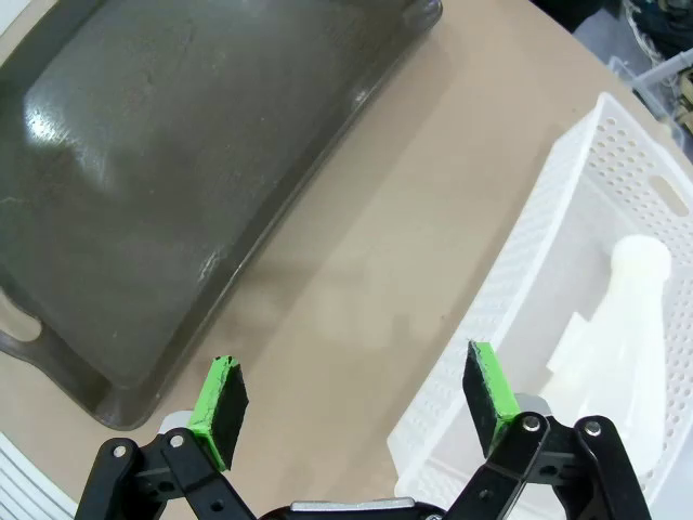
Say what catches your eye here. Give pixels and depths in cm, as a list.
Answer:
- tray [164, 163]: 23.6 cm

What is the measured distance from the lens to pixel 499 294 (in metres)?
0.215

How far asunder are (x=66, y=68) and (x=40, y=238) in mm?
139

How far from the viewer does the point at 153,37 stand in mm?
238

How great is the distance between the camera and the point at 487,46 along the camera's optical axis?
0.919ft

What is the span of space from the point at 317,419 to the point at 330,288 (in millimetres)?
85

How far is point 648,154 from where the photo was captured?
22.0 centimetres

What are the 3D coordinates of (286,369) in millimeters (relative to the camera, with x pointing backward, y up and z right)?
(-240, -63, -38)

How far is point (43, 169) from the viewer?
0.730ft

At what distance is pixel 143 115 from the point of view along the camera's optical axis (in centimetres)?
23.5

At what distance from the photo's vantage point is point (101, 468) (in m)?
0.075

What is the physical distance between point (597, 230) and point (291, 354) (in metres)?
0.259

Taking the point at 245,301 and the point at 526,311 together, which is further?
the point at 526,311

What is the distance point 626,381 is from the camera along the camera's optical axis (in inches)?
7.89

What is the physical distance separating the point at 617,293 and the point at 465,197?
0.437ft

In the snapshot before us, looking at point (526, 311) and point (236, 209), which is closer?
point (236, 209)

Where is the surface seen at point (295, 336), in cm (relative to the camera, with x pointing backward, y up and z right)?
(-24.2, -4.1, -3.3)
